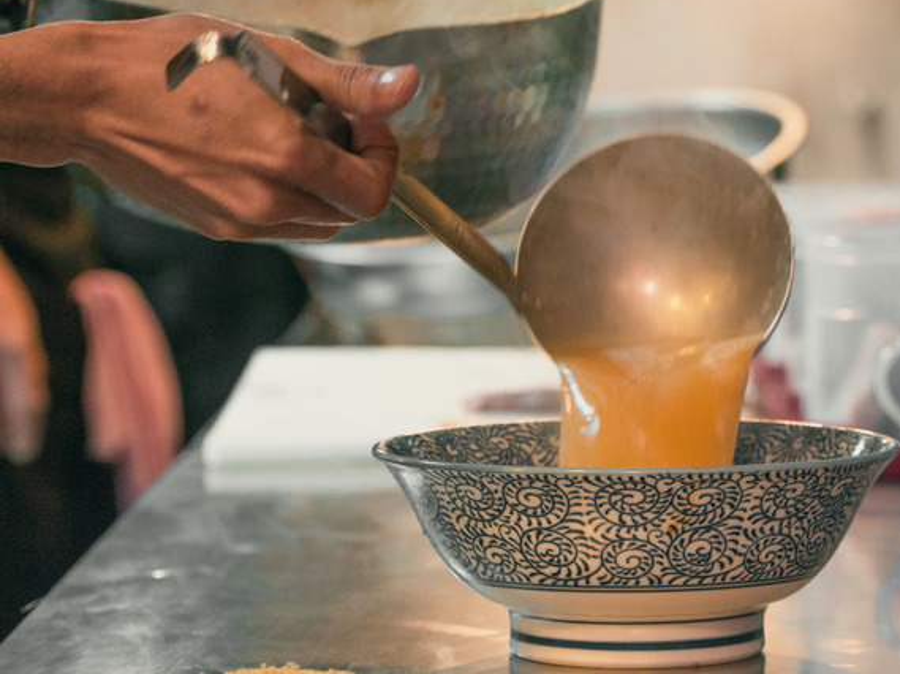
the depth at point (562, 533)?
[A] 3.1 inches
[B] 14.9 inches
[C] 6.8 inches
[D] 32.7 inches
[D] 32.7 inches
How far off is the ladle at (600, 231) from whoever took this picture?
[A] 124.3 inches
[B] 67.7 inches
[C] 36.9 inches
[C] 36.9 inches
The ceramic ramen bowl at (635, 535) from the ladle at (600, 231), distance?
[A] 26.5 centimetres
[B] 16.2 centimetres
[B] 16.2 centimetres
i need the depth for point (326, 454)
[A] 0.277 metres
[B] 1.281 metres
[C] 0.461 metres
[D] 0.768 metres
[B] 1.281 metres
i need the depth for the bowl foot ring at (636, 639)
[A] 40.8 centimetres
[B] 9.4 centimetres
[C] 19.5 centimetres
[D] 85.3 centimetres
[D] 85.3 centimetres
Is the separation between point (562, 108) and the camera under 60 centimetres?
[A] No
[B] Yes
[A] No
